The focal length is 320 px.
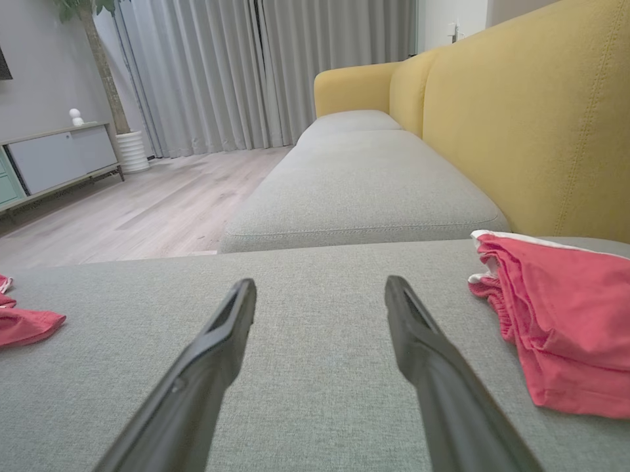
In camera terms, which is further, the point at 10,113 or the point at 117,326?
the point at 10,113

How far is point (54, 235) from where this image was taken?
173.8cm

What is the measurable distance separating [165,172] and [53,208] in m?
0.973

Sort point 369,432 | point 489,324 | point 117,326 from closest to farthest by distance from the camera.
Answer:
point 369,432
point 489,324
point 117,326

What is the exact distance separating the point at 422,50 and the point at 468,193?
2682 millimetres

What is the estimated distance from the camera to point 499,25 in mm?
817

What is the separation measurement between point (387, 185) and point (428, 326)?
0.625 meters

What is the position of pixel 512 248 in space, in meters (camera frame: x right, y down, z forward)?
(0.153, 0.010, 0.249)

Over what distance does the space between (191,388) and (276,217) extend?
0.569 m

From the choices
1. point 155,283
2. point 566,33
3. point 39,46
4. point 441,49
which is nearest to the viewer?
point 155,283

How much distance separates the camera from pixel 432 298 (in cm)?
29.1

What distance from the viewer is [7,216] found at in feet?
7.208

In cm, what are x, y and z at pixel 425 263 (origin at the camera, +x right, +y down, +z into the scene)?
(12.4, 3.1, 36.2)

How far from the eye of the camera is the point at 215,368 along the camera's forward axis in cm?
7.2

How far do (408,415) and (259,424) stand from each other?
92 millimetres

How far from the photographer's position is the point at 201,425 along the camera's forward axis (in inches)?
2.47

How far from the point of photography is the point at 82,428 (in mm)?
200

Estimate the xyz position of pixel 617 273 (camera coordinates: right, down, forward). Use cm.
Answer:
(23.4, 2.9, 24.1)

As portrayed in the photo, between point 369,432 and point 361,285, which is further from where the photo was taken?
point 361,285

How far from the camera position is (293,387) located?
213mm

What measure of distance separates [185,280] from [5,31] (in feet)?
10.120

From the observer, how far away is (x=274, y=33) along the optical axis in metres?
3.255

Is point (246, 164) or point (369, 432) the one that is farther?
point (246, 164)
